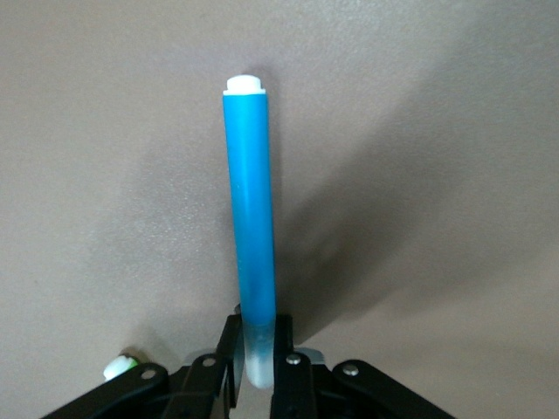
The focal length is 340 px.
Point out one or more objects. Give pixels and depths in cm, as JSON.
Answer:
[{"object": "blue marker", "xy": [251, 218], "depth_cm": 12.2}]

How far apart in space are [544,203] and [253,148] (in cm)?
11.0

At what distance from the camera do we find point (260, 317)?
0.138 metres

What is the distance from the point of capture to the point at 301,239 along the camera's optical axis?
0.463 feet

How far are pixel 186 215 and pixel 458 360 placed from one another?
0.138 metres

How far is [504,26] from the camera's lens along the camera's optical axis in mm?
109

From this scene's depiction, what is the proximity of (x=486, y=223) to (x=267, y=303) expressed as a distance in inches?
3.61

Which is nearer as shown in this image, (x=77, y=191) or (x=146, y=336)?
(x=77, y=191)

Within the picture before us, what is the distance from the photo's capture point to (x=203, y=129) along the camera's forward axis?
13.1cm

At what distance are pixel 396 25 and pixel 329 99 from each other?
3.2cm

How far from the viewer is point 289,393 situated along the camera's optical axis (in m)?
0.093

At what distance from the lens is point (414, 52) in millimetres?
115

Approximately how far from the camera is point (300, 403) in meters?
0.088

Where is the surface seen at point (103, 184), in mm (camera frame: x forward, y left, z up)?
(144, 76, 11)

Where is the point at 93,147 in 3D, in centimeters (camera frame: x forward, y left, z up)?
(13.9, 7.8, 2.6)

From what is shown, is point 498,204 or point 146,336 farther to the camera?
point 146,336

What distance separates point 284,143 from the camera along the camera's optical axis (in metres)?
0.129
